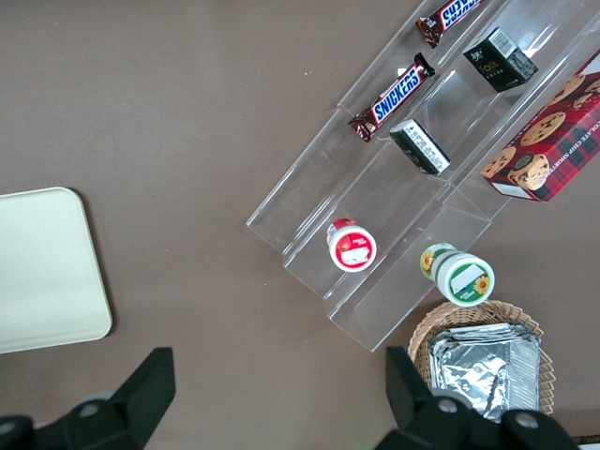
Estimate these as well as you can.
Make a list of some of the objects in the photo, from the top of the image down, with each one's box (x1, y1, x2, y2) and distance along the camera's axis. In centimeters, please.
clear plastic tiered tray: [247, 0, 600, 351]; 60.6 cm
chocolate candy bar: [349, 53, 435, 142]; 50.8 cm
chocolate candy bar: [390, 119, 450, 175]; 41.9 cm
white red round container: [326, 218, 377, 272]; 39.9 cm
round wicker basket: [408, 300, 556, 415]; 63.5 cm

